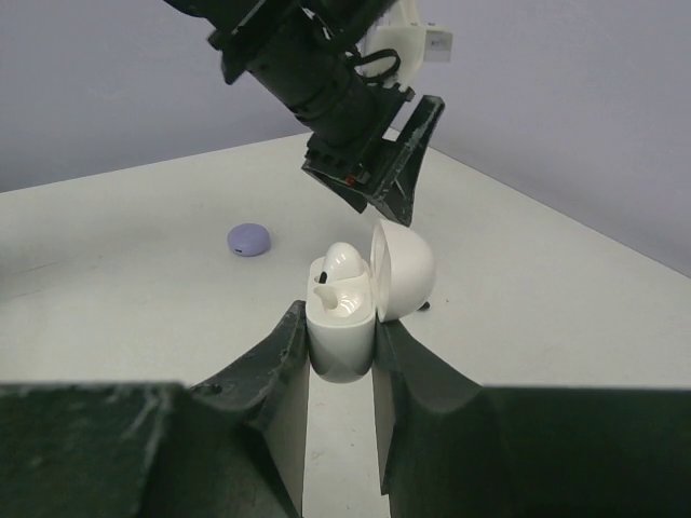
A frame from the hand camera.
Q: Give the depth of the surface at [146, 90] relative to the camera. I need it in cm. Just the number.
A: 67.7
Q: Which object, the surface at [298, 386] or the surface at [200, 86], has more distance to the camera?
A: surface at [200, 86]
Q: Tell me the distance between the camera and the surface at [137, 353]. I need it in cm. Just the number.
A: 36.7
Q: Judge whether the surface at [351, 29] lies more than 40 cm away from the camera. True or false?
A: false
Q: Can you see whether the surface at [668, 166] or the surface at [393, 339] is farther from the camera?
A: surface at [668, 166]
